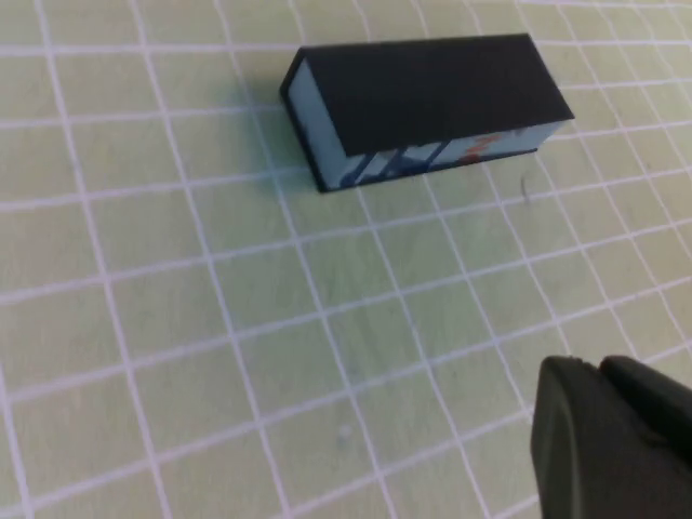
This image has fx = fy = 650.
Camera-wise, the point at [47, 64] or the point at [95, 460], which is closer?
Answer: The point at [95, 460]
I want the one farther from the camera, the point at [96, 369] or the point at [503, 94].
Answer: The point at [503, 94]
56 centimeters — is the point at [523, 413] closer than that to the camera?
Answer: Yes
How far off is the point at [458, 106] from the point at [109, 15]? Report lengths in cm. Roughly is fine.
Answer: 20 centimeters
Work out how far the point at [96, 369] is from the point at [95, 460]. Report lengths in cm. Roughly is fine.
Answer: 4 centimeters
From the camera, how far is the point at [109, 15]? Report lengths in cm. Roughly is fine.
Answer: 36 centimeters
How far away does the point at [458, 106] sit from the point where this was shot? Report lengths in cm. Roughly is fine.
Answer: 37 centimeters
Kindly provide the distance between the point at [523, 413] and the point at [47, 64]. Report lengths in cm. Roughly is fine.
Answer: 30 centimeters
